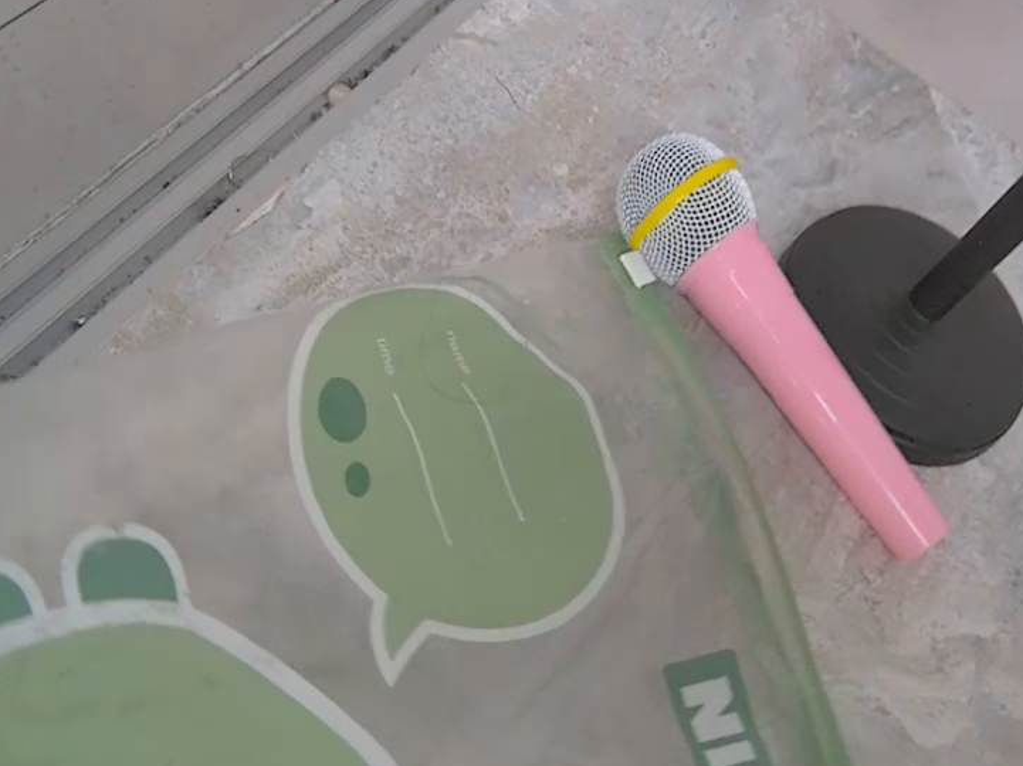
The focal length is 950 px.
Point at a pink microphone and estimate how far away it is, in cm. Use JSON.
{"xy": [691, 233], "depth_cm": 35.2}
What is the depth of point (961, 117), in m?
0.474
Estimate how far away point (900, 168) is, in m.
0.446
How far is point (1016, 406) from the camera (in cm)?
38.4
